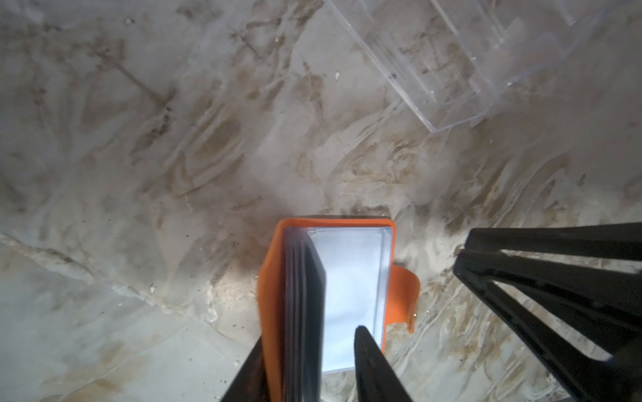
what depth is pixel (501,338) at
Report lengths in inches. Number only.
8

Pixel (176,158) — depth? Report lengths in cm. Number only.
12

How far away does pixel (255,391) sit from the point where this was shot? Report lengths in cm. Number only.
6

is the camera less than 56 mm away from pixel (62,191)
no

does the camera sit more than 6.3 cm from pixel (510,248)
yes

